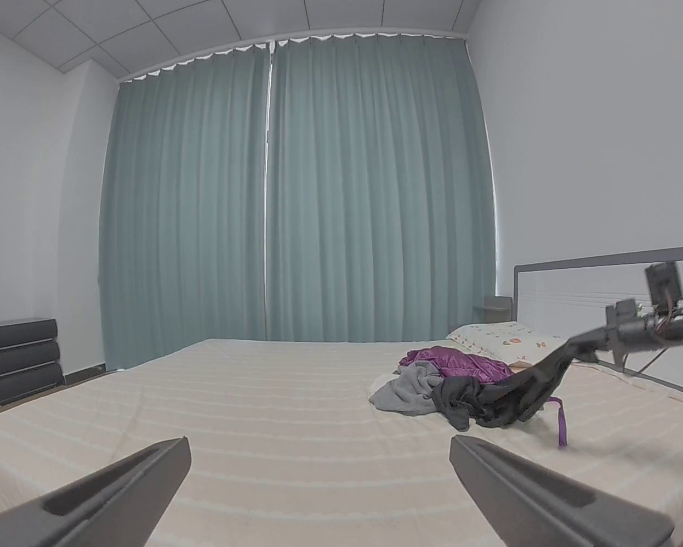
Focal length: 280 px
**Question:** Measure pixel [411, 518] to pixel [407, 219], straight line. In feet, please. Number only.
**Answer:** 6.2

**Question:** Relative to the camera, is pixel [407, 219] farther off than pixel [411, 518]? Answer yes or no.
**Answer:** yes

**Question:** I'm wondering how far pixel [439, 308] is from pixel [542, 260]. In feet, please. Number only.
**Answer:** 2.6

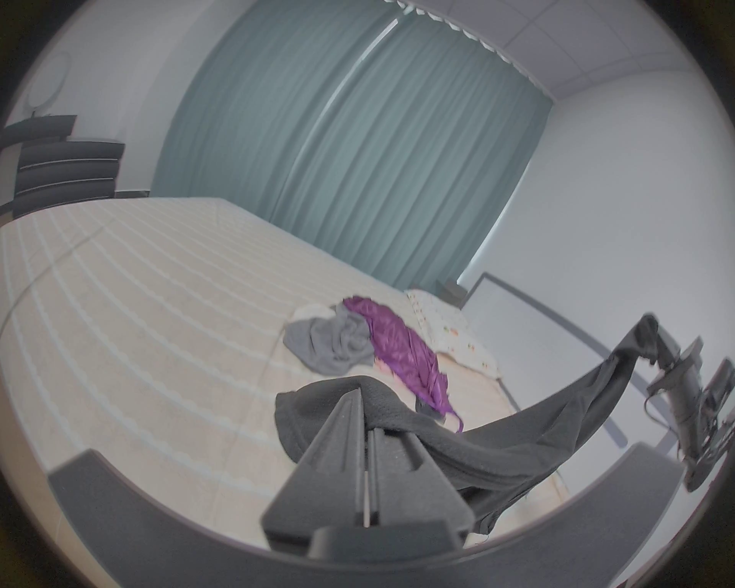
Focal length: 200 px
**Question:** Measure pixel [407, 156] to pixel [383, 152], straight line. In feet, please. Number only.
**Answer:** 0.6

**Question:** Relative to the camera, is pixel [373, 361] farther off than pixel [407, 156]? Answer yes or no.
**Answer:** no

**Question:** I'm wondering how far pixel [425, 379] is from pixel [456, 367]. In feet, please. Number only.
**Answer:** 1.2

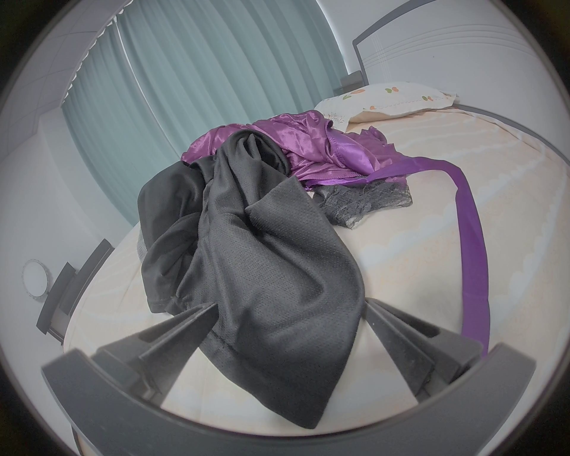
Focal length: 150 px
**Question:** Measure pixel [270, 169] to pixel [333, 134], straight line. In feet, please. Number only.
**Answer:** 0.3

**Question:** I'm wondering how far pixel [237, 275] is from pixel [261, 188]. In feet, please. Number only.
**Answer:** 0.3

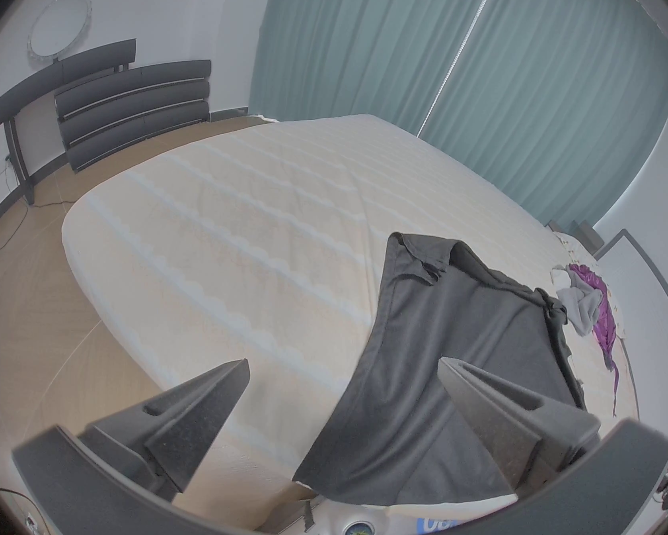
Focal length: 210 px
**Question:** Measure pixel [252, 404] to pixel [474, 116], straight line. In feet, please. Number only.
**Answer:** 5.9

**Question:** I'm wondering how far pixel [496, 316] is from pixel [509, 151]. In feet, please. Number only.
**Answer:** 5.1

